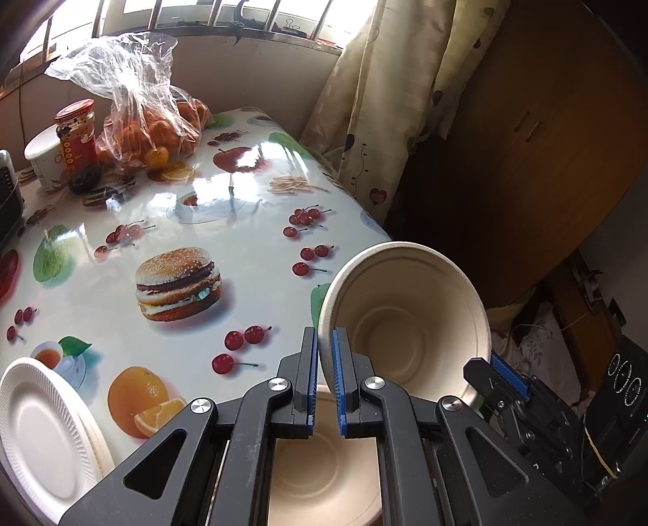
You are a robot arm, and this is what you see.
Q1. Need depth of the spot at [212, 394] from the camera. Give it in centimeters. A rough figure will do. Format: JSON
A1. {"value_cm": 18}

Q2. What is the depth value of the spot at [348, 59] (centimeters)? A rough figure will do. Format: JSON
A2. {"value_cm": 47}

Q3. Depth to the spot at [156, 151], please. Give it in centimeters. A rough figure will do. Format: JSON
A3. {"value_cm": 28}

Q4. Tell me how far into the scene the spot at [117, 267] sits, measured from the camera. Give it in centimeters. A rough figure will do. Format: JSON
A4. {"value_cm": 20}

